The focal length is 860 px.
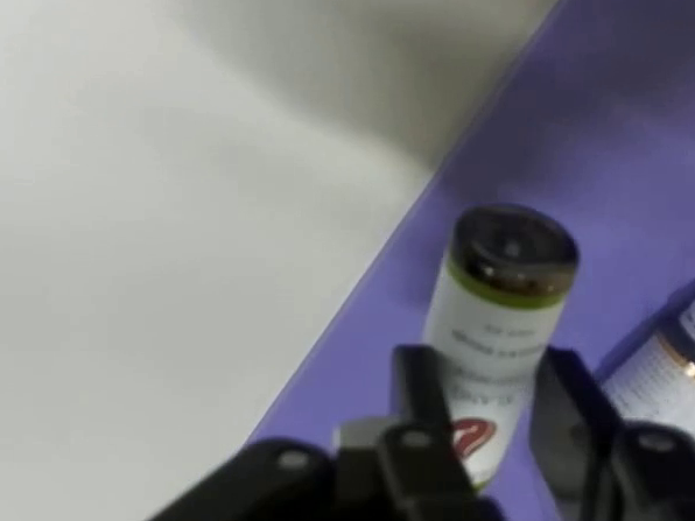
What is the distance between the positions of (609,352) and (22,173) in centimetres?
18.4

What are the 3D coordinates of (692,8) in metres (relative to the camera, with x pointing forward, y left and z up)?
(0.209, -0.082, 0.060)

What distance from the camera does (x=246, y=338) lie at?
9.71 inches

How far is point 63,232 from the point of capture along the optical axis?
0.21 meters

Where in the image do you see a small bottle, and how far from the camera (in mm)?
(500, 317), 161 mm

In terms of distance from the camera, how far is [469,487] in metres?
0.11

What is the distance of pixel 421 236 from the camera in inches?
9.22

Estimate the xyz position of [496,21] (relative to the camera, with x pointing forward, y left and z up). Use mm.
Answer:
(203, -34, 55)

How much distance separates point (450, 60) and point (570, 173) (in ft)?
0.16

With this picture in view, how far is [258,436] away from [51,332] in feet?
0.24

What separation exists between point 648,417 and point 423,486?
17.3cm

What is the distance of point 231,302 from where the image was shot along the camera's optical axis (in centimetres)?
23.8

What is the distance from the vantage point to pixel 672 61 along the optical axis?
216 millimetres

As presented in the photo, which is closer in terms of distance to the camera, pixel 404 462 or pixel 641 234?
pixel 404 462

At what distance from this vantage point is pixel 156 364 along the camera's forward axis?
0.809 ft

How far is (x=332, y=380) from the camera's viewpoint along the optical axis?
0.859 feet

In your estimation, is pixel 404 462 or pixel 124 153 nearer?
pixel 404 462

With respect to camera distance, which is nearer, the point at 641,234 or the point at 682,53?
the point at 682,53
